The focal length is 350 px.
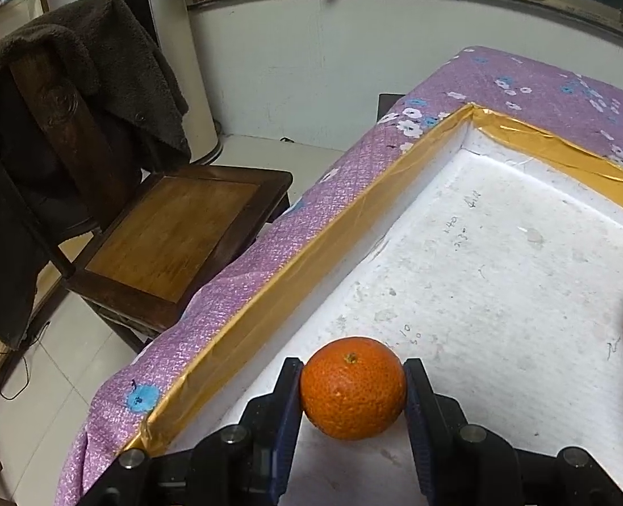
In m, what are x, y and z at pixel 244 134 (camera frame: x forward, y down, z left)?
(1.915, -0.678, 0.395)

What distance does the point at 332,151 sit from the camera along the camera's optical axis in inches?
66.34

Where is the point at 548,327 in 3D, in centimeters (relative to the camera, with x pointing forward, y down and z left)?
(14.5, 3.7, -12.0)

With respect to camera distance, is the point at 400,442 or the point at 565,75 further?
the point at 565,75

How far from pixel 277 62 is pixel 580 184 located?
5.095ft

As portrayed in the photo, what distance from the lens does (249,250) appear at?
0.205 meters

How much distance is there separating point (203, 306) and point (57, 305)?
58.47 inches

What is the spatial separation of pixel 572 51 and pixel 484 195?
1.156 meters

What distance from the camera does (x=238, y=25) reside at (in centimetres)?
139.5

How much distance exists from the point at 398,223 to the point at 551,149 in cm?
14.2

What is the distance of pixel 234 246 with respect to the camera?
622 mm

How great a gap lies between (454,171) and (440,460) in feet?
0.709

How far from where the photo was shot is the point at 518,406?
4.81 inches

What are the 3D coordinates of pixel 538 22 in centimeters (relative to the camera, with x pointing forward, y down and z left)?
(80.4, -80.7, -72.5)

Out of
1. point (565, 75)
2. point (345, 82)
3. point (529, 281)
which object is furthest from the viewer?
point (345, 82)

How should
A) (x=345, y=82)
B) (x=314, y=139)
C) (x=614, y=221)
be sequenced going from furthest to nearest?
(x=314, y=139), (x=345, y=82), (x=614, y=221)

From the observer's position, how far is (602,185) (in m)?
0.192

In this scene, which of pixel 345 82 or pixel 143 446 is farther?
pixel 345 82

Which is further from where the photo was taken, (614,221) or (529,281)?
(614,221)

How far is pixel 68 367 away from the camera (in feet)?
3.323

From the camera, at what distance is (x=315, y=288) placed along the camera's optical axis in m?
0.155

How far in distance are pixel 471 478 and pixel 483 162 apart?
243 millimetres

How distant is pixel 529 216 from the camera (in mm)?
200
